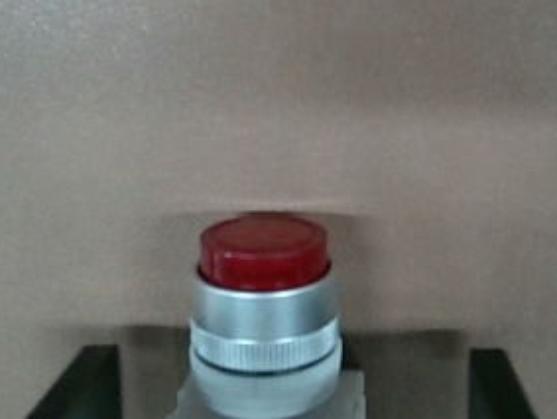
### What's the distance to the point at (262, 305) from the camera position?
14 cm

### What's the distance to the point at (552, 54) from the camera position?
14 cm

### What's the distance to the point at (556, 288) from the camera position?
15 cm

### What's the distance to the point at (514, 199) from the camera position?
15 cm

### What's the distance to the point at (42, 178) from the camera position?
16 cm

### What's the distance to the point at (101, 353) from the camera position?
16 cm

